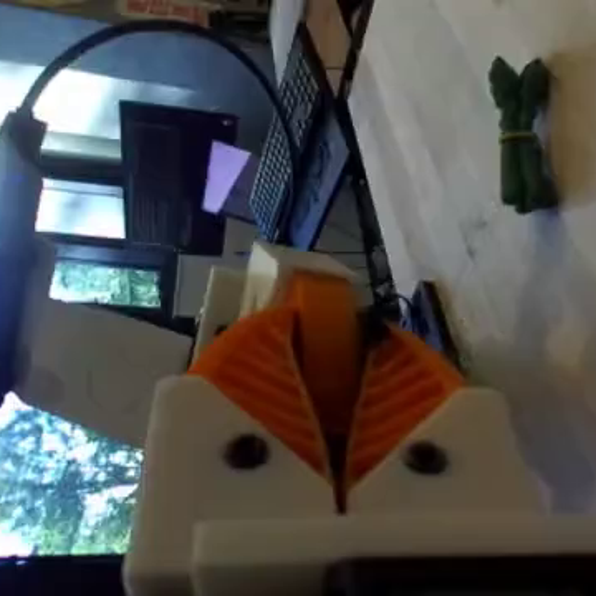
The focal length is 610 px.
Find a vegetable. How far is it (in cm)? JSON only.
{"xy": [520, 134], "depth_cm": 36.0}
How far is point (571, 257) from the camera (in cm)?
33.2
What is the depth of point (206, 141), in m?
1.793
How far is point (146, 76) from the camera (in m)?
2.657
